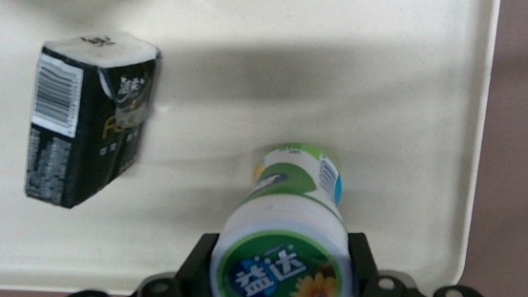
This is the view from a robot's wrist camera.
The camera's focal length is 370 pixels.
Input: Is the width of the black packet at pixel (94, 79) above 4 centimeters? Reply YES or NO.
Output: YES
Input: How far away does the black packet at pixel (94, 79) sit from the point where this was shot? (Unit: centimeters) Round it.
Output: That's 15 centimeters.
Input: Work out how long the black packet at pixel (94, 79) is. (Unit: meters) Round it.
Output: Approximately 0.08 meters.
